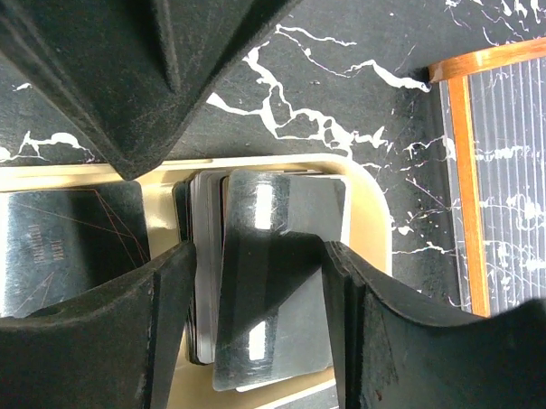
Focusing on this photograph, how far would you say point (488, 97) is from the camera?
0.813ft

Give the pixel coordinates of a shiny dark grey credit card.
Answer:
(277, 284)

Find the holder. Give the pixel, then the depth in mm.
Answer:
[367,212], 166 mm

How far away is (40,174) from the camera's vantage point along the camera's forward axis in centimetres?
12.8

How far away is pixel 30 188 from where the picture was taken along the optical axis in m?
0.13

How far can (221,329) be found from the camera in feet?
0.44

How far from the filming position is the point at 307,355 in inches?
5.96

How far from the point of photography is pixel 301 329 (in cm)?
14.9

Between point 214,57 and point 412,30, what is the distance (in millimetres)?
178

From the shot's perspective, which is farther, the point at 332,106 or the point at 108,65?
the point at 332,106

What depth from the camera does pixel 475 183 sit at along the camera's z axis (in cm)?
21.2

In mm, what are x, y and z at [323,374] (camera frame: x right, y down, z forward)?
(22, 76, 157)

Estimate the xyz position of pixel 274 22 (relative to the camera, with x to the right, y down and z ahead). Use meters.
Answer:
(0.000, -0.040, 0.078)

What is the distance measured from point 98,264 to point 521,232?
1.000ft

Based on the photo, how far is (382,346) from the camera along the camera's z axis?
0.233 ft

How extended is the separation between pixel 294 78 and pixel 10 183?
0.428 ft

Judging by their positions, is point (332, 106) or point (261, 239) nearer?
point (261, 239)

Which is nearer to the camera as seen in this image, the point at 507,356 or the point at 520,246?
the point at 507,356

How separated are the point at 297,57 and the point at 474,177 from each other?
12.7 centimetres
